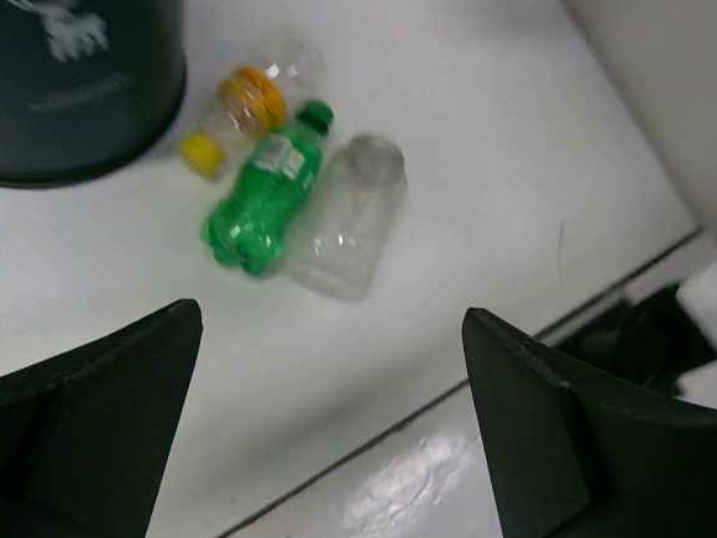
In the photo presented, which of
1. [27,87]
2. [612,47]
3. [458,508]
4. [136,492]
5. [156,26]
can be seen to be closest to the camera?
[136,492]

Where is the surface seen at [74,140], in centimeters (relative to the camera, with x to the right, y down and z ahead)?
(-19.2, -8.7, 32.1)

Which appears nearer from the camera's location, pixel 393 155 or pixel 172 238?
pixel 172 238

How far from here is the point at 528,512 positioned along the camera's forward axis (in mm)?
98

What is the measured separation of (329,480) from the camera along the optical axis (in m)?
0.363

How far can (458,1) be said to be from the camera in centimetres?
58.7

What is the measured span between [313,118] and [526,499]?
0.365 meters

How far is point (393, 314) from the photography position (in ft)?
1.399

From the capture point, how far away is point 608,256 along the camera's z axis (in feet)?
1.792

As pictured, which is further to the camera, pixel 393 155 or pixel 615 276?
pixel 615 276

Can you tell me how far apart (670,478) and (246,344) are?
34.1cm

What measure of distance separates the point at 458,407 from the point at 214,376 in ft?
0.670

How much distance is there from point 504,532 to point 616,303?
1.582 feet

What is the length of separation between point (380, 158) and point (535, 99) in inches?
11.29

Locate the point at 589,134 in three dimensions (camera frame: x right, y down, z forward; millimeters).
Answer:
(284, -166, 599)

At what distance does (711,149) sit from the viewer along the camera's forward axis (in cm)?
59.2

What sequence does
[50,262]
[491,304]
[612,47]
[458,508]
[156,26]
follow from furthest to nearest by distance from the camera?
[612,47], [491,304], [458,508], [50,262], [156,26]

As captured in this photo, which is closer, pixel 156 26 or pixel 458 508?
pixel 156 26

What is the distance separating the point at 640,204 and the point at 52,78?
613mm

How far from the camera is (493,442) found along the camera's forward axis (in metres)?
0.120

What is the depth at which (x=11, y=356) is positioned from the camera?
1.032 feet

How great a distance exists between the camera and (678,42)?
581 mm

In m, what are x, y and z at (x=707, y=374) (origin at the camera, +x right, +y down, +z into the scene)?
(0.390, 0.117, 0.546)
